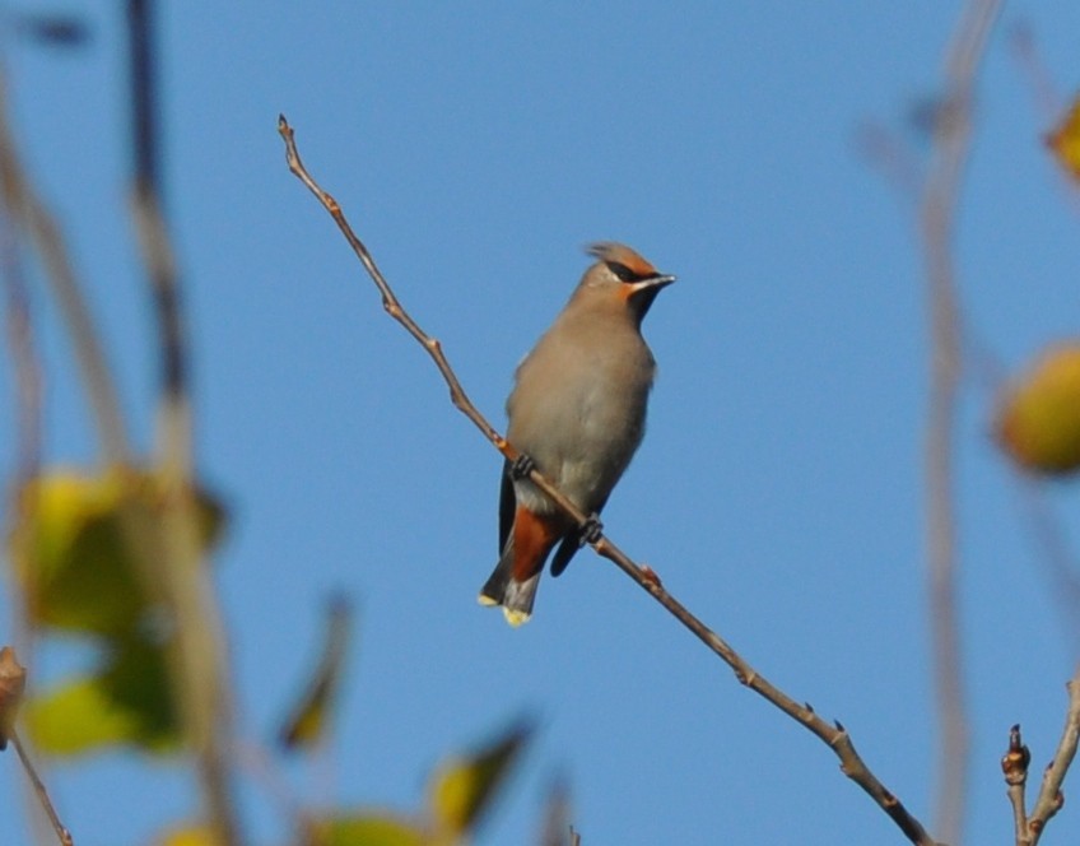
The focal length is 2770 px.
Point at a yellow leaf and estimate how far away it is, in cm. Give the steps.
Location: (474, 781)
Endpoints: (436, 826), (524, 725)
Span in pixels = √((524 − 436)² + (826 − 725)²) = 134 px
True span ≈ 4.9 cm
Depth = focal length × true span ÷ span in pixels = 2770 × 4.9 ÷ 134 = 101.3 cm
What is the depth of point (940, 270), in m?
1.22
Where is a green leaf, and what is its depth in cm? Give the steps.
Location: (89, 548)
Endpoints: (33, 622), (145, 472)
Span in pixels = √((145 − 33)² + (622 − 472)²) = 187 px
True span ≈ 6.7 cm
Depth = focal length × true span ÷ span in pixels = 2770 × 6.7 ÷ 187 = 99.2 cm
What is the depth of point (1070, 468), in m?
1.31
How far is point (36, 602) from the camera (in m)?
0.98
